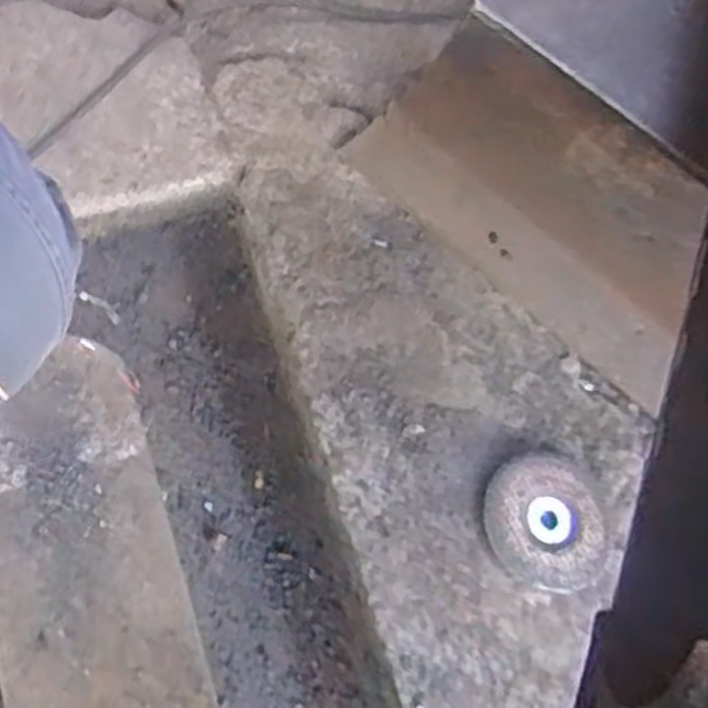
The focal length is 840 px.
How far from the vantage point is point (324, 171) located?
71.3 cm

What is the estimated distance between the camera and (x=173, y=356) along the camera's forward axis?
754 mm

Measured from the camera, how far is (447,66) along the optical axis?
0.641 metres

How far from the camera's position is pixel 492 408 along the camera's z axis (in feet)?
2.285

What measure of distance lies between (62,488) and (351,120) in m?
0.387

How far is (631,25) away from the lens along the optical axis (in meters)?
0.503

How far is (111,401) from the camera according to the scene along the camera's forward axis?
1.939 ft

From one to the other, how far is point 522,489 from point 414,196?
0.783 feet

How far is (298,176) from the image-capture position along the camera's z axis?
2.321 ft

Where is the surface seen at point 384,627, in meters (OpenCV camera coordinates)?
(0.013, 0.182, 0.654)

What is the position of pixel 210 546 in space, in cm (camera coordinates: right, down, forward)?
(-12.6, 15.5, 73.7)

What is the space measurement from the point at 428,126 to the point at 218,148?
0.583 feet

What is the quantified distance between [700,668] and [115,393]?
37.9 cm

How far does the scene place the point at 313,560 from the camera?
2.470 feet

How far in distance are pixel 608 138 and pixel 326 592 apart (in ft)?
1.380

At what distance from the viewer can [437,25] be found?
78.1cm

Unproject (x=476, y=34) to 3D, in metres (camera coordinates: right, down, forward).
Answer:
(0.086, -0.227, 0.590)

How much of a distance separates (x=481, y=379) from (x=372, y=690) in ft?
0.859
